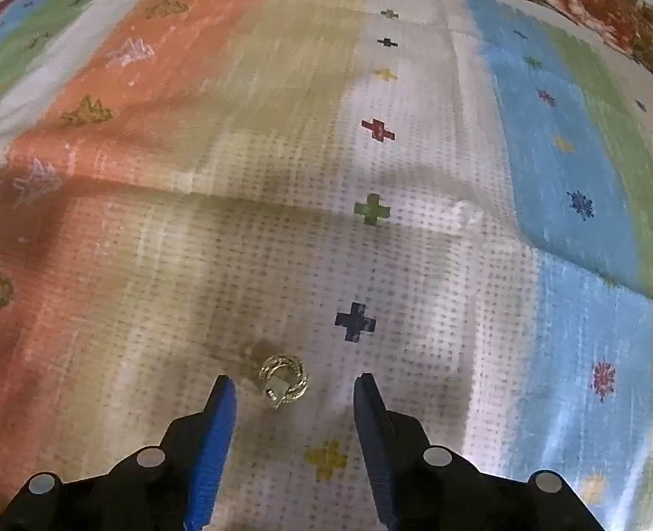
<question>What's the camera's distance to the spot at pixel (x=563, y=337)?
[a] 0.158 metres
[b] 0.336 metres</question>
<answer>a</answer>
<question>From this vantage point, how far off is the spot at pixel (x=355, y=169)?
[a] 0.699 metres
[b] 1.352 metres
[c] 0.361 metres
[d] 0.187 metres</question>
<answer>d</answer>
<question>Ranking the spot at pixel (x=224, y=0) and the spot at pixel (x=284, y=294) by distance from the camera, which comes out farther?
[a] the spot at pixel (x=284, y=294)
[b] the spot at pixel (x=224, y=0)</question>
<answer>b</answer>
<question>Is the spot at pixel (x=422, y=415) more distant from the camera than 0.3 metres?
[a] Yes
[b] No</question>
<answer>b</answer>
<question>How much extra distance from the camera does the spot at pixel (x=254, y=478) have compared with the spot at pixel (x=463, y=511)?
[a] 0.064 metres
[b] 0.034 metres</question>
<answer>a</answer>
